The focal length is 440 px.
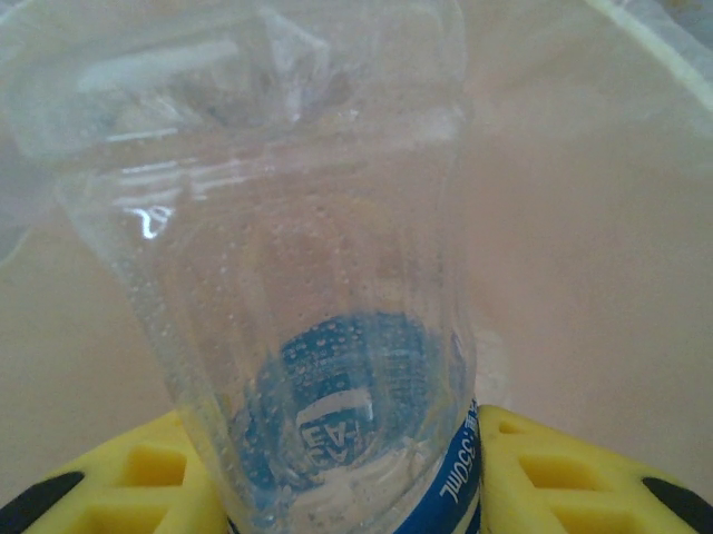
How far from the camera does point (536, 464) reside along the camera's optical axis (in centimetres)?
7.0

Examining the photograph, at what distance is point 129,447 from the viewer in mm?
71

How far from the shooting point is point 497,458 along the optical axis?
0.073 metres

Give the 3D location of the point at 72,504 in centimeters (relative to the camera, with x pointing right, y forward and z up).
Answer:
(-3.9, 5.8, -3.3)

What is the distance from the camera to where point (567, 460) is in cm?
7.1

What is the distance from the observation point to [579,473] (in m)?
0.071

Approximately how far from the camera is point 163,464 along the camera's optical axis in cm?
7.1

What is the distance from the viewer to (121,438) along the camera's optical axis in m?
0.074

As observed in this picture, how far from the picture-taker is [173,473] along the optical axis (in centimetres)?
7.0

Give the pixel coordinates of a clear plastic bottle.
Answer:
[302,279]

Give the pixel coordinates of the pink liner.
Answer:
[591,223]

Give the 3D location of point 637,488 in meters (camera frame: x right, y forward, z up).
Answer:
(0.039, 0.061, -0.032)
